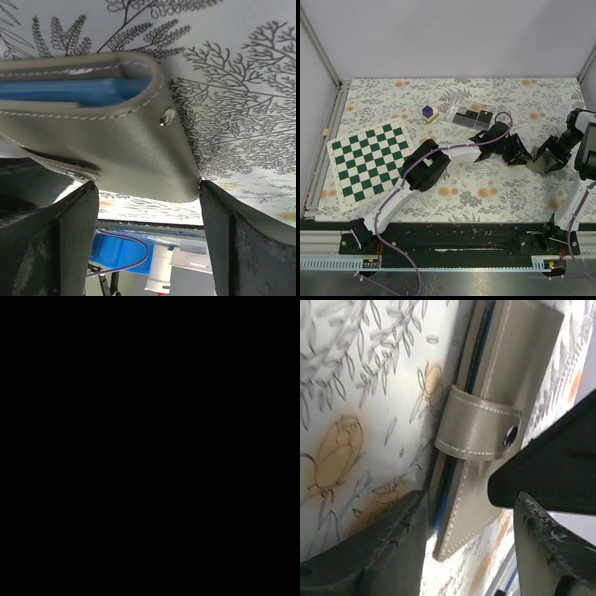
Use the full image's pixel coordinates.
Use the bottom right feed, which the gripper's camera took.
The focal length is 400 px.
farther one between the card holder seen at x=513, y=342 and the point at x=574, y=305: the point at x=574, y=305
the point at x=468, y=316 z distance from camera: 5in
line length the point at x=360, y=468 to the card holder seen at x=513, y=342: 3in
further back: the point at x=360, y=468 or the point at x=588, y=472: the point at x=588, y=472
